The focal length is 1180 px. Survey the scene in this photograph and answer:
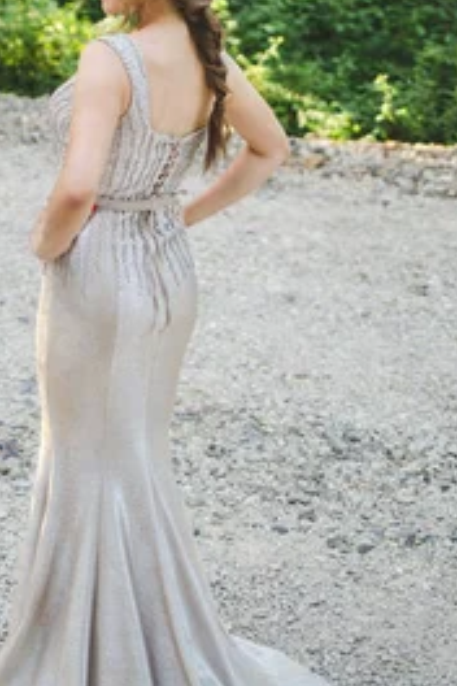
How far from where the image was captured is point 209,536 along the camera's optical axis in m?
4.63

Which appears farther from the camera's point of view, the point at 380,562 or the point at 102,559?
the point at 380,562

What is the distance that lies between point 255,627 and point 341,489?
3.57 feet

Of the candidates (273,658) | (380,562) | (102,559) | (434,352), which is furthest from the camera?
(434,352)

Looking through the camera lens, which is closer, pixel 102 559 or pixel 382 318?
pixel 102 559

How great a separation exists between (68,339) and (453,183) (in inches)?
270

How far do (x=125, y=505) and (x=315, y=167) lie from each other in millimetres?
6770

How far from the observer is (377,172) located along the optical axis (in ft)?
31.6

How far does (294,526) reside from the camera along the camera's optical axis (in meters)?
4.77

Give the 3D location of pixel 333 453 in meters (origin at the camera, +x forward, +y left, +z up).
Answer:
(5.35, -0.45, -0.47)

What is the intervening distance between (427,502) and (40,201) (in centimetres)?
419

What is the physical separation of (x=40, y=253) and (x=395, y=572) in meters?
2.19

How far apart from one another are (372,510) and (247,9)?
8.78 m

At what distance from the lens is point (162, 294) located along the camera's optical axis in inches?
121

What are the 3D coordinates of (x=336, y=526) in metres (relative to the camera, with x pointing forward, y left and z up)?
(4.81, -0.41, -0.70)

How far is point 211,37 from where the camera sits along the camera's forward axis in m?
2.89

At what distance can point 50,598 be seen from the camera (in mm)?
3301

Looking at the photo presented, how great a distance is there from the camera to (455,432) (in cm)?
567

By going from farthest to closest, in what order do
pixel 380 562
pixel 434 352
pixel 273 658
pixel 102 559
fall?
pixel 434 352 > pixel 380 562 > pixel 273 658 > pixel 102 559

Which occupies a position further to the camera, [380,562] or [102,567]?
[380,562]

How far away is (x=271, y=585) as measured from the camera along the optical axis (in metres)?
4.36

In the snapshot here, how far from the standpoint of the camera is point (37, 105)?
401 inches

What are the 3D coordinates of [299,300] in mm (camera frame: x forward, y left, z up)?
(7071, -419, 261)
